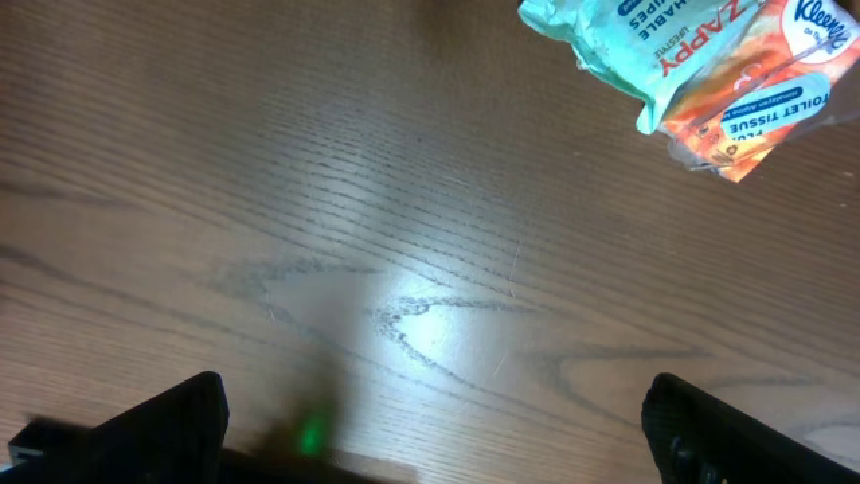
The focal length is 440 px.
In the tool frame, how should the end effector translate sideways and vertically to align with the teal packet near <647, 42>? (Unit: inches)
right: 3.3, up: 2.7

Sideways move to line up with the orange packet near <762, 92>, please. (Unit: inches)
right: 5.5

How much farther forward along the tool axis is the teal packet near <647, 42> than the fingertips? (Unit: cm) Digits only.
11.9

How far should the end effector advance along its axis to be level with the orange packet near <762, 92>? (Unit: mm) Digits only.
124

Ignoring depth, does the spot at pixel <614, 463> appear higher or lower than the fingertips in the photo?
lower

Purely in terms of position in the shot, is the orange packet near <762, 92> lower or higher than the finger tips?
higher

